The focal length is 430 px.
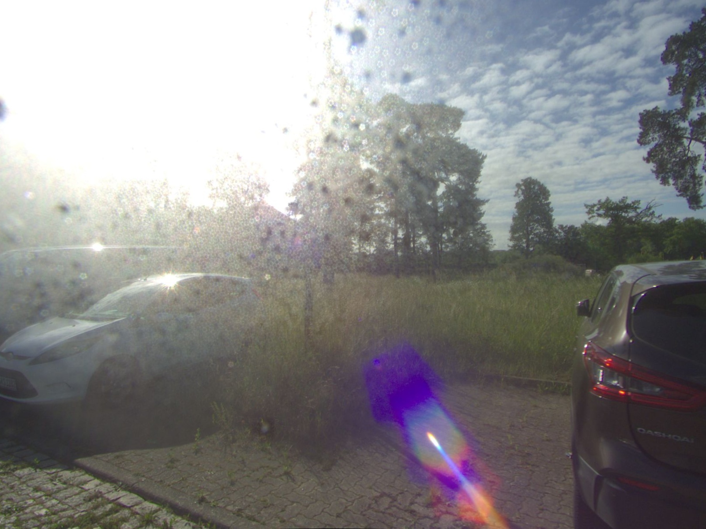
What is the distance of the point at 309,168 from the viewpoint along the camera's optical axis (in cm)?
583

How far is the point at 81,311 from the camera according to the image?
577 cm

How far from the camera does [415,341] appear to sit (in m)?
6.78

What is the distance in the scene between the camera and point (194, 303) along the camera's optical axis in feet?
21.3

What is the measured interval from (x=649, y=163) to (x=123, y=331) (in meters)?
45.8

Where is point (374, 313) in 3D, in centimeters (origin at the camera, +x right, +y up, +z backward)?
(27, -58, -541)

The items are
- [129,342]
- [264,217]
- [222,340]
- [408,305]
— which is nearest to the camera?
[129,342]

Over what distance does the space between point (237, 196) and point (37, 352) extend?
68.0 m

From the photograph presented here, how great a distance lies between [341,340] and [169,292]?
2.41 metres

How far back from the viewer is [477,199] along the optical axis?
46.2 meters

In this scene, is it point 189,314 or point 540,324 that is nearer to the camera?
point 189,314

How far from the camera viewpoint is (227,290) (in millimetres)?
7055

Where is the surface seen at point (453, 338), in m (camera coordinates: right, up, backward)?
(1.65, -1.17, -7.21)

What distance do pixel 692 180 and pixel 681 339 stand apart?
150 feet

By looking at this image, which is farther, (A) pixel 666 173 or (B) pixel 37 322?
(A) pixel 666 173

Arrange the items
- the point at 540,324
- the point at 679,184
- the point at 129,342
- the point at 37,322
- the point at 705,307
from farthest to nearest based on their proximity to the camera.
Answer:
1. the point at 679,184
2. the point at 540,324
3. the point at 37,322
4. the point at 129,342
5. the point at 705,307

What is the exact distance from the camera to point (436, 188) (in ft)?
168

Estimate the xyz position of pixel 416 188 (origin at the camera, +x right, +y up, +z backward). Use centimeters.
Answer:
(662, 762, -4585)

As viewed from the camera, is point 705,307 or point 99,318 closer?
point 705,307

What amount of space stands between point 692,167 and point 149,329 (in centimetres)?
4587

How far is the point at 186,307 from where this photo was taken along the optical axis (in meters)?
6.48

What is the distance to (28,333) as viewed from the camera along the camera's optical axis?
4944mm

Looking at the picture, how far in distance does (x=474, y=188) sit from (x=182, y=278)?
147ft
